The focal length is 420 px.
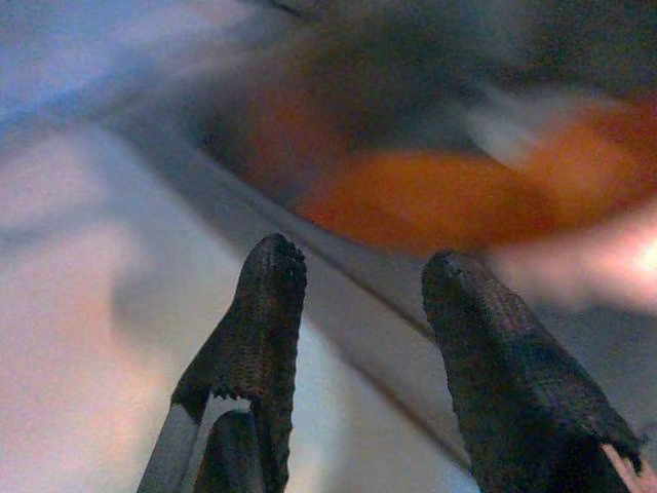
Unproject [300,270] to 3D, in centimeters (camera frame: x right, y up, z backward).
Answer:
(-0.8, -0.5, -9.7)

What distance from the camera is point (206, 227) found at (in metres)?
0.223

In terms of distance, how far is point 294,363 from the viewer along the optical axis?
7.8 cm

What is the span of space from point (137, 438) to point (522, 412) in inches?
5.29

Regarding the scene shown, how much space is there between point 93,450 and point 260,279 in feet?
0.370

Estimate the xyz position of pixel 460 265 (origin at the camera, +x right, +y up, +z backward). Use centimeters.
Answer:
(2.7, -0.3, -8.6)

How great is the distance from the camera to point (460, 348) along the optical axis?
7.7cm

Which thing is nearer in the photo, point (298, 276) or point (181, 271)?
point (298, 276)

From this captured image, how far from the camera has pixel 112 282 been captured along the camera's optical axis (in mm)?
207

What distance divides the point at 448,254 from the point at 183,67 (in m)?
0.416

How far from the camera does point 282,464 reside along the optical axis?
65 mm

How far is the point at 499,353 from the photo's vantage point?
0.209 ft

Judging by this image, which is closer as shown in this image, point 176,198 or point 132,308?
point 132,308

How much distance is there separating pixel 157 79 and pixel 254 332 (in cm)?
42.0

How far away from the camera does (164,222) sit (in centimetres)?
23.8

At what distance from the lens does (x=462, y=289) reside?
8.1 cm

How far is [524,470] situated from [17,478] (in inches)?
6.58

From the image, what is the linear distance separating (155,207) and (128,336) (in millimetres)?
99

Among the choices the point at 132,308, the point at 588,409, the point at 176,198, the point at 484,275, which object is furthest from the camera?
the point at 176,198

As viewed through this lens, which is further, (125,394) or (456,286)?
(125,394)

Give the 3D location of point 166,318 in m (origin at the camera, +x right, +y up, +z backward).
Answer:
(-0.073, -0.030, -0.181)

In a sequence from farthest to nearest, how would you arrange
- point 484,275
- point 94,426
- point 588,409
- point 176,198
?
point 176,198 → point 94,426 → point 484,275 → point 588,409

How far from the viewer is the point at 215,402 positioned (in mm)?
59
